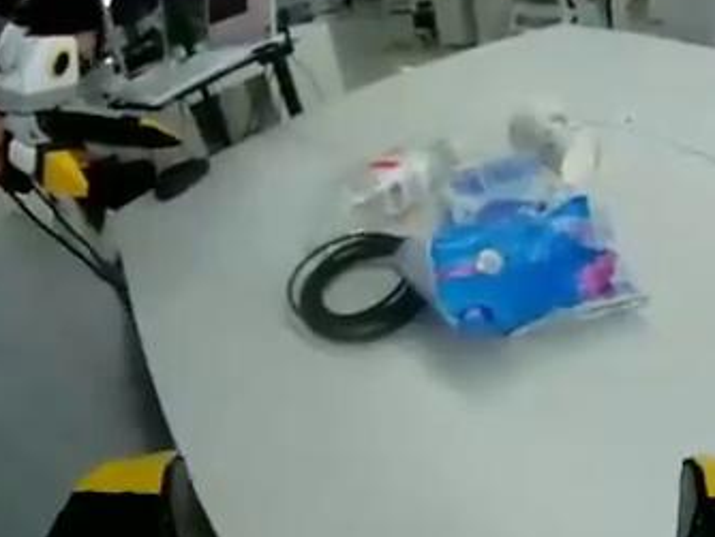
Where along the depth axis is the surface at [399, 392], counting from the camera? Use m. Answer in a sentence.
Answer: The depth is 0.278 m.
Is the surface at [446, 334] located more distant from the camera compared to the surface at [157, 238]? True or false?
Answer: false
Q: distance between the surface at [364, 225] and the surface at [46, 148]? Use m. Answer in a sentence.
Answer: That's roughly 0.297 m.
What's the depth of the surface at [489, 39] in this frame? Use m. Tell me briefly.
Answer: Depth: 3.367 m.
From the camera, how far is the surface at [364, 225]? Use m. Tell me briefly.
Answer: Depth: 0.432 m.
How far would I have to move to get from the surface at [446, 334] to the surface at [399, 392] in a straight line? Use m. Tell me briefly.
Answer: approx 0.055 m
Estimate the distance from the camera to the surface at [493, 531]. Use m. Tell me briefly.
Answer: About 0.192 m.
